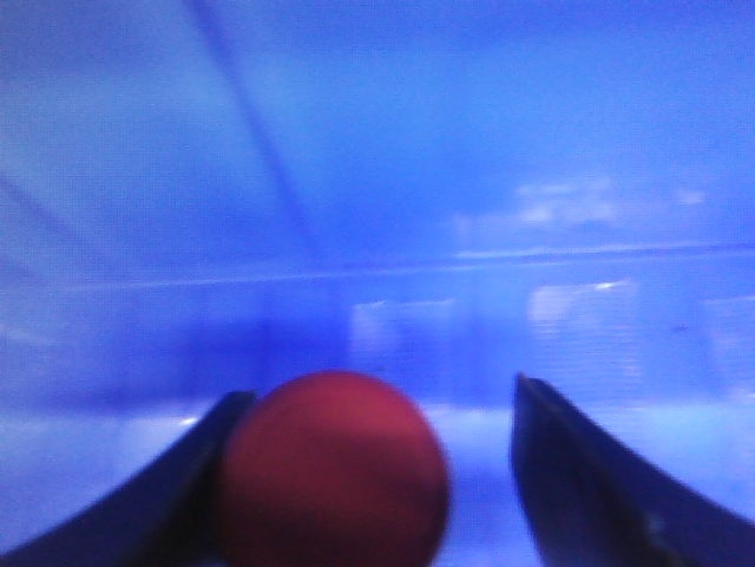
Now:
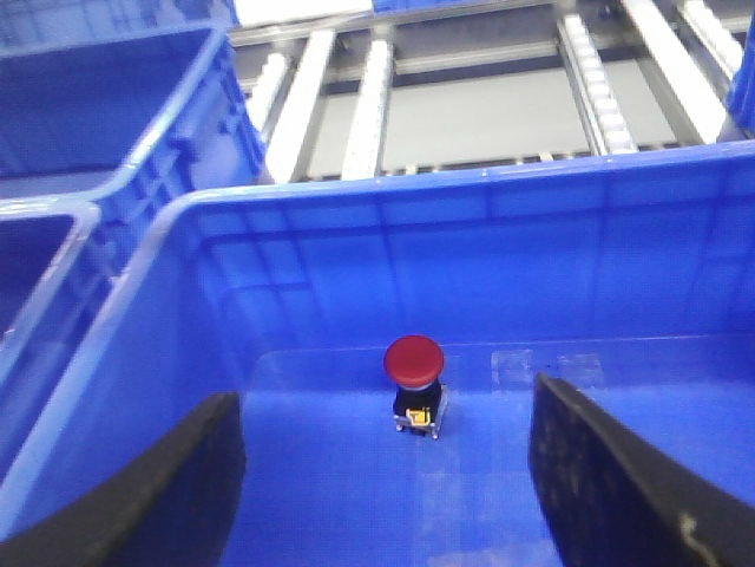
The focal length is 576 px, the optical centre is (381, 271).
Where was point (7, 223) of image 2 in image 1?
out of view
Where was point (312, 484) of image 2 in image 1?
out of view
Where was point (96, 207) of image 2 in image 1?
out of view
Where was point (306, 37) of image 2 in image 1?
out of view
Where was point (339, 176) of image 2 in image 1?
out of view
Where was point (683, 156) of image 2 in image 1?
out of view
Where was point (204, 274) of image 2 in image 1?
out of view
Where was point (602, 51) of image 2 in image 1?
out of view
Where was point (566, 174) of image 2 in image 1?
out of view
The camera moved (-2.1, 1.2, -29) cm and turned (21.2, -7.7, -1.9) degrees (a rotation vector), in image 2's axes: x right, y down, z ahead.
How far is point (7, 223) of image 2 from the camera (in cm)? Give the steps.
In image 1: out of view, so can't triangulate
Estimated depth ≈ 39.7 cm
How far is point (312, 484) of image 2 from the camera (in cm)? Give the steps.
In image 1: out of view, so can't triangulate
Estimated depth ≈ 39.1 cm
